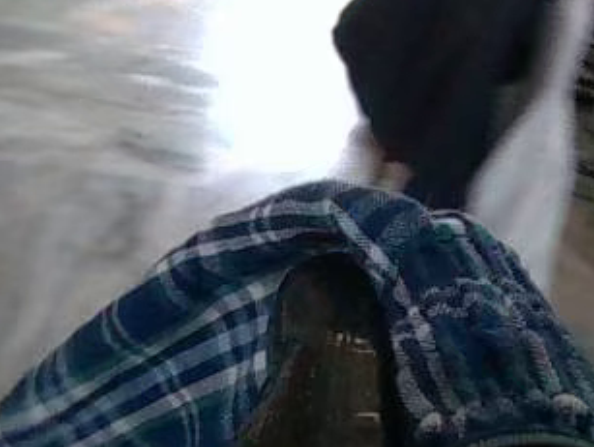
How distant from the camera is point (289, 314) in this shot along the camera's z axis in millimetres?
80

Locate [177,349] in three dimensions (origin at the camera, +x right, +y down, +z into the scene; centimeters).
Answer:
(-1.8, 1.9, 12.0)

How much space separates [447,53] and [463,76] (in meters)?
0.02

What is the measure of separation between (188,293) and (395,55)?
491 millimetres

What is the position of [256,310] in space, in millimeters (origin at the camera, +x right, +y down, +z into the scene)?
(-6, 12, 111)

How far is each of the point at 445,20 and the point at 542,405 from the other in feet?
1.68

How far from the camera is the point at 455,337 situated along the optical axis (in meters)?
0.07

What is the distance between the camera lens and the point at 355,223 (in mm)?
85

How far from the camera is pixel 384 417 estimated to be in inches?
2.56

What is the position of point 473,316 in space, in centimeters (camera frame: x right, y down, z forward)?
(1.5, 0.8, 6.7)

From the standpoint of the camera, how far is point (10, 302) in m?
1.13

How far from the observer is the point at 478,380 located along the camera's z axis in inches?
2.47

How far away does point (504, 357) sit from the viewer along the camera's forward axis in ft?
0.21

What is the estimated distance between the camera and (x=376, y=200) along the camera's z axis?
8.9cm

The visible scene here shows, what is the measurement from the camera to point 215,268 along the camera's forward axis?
112mm
